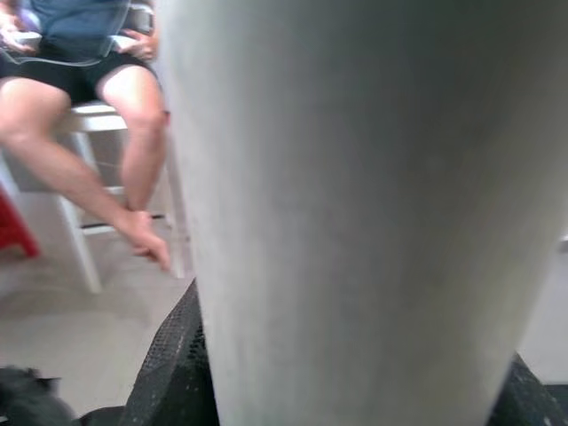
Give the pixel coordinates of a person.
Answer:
[80,106]

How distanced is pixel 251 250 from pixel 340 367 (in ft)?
0.082

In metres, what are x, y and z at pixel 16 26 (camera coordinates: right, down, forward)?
(-0.684, -0.468, 0.913)

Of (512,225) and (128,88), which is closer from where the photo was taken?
(512,225)

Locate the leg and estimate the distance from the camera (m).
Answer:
(356, 204), 0.047 m

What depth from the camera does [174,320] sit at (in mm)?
68

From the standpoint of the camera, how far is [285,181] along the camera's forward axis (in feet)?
0.154

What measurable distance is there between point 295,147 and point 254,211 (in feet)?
0.035

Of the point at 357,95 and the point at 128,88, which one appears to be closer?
the point at 357,95

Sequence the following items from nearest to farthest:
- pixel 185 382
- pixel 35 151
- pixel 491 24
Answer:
pixel 491 24 < pixel 185 382 < pixel 35 151

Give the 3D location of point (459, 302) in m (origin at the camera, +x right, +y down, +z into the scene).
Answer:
(0.026, 0.014, 0.053)

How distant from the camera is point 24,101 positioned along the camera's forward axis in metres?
0.866

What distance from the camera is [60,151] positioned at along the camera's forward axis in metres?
0.915

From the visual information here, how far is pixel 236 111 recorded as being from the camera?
0.044m

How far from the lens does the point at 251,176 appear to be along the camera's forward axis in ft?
0.155

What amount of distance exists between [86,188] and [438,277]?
1048 millimetres

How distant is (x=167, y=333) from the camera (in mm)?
66

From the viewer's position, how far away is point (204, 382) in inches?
2.48

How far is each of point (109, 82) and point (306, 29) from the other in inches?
42.22
